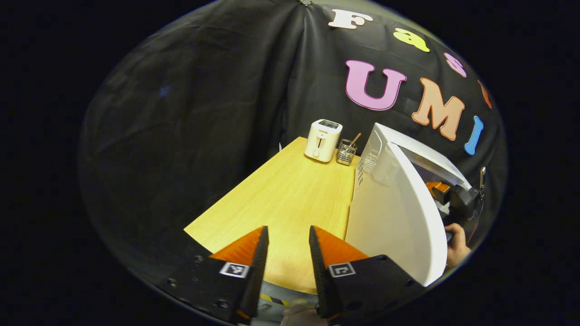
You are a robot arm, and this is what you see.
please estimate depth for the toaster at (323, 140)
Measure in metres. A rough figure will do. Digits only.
0.56
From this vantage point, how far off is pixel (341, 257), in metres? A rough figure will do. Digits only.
0.07
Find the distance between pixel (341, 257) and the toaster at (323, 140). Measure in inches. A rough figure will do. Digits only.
21
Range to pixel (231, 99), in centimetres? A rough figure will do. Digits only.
42
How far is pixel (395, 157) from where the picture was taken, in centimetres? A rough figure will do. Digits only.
22
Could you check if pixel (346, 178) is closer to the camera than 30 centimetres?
No
